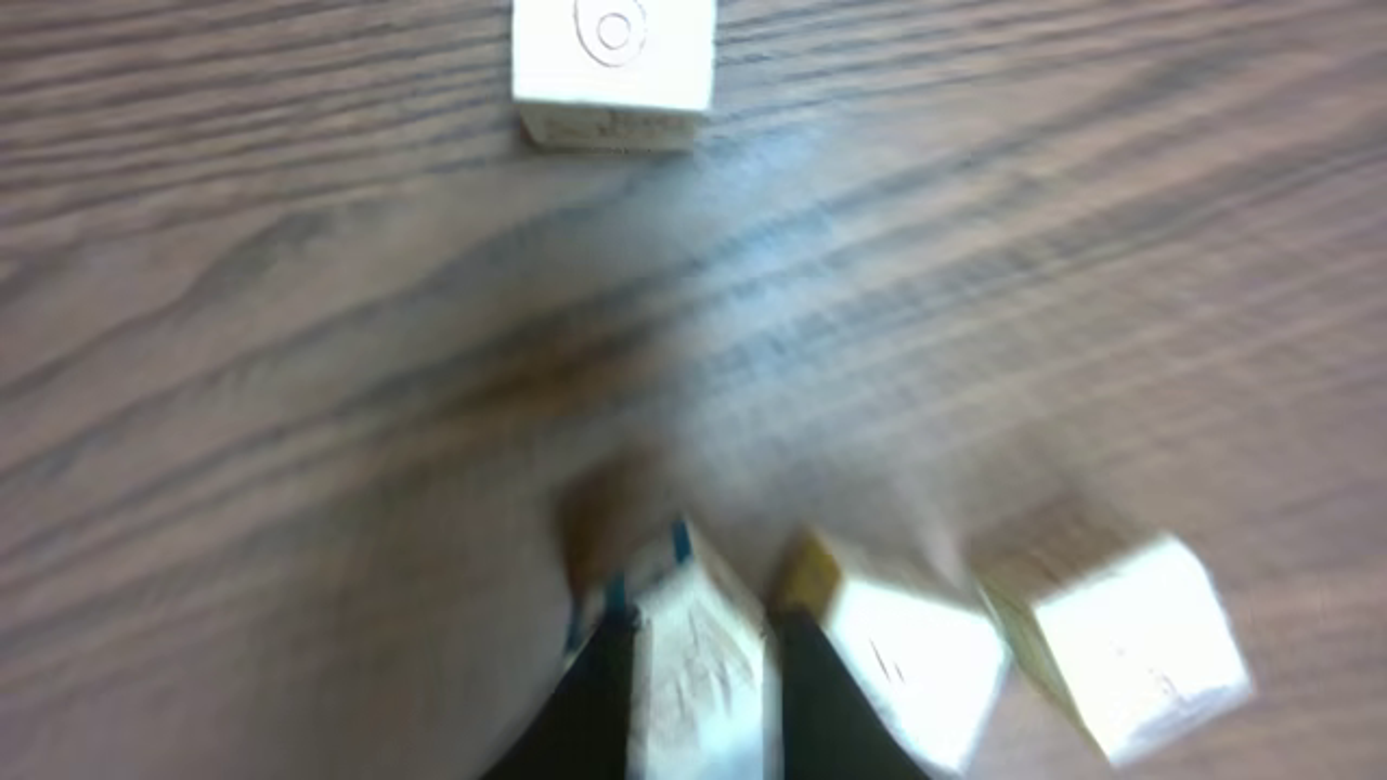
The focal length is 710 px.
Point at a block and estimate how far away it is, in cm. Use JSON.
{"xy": [614, 55], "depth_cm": 10.6}
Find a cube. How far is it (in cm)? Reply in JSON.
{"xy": [1099, 592], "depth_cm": 12.4}
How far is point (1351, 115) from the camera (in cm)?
14.8
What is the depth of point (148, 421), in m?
0.136
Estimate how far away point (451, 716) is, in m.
0.147
